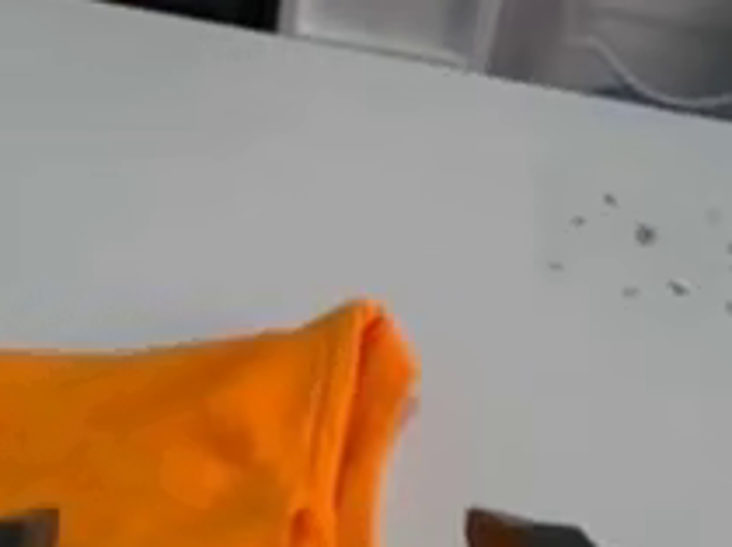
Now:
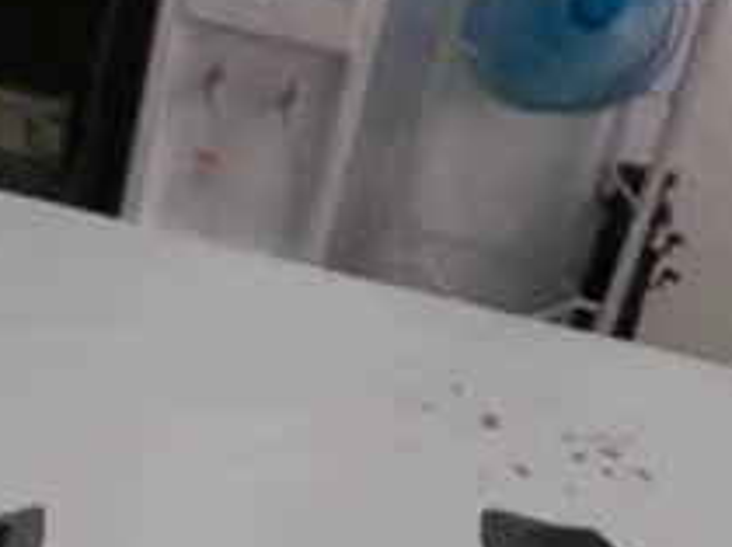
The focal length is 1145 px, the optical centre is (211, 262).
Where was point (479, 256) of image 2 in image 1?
[663, 32]
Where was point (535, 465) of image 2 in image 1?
[692, 282]
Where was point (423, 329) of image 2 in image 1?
[581, 136]
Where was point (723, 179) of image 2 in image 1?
out of view
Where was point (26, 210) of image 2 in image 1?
[165, 31]
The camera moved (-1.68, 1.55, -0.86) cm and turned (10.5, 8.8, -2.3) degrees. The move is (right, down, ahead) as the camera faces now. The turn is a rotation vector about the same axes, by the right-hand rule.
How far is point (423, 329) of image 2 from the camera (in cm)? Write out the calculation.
Match in image 1: (581, 136)
Lens distortion: small
Corrected for the turn = (581, 136) rotated by (-10.5, -8.8, 2.3) degrees = (394, 359)
Shift in y = 359 - 329 = 30 px
Pixels from centre = 359 - 262 = 97 px
Depth = (focal length * move down - pixels from centre * move ahead) / shift = (1145 * 1.55 - 97 * (-0.86)) / 30 = (1774.75 - (-83.42)) / 30 = 1858.17 / 30 = 61.9 cm
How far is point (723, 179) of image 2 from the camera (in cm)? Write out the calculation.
Match in image 1: out of view, so can't triangulate
Depth by eye ≈ 194.9 cm
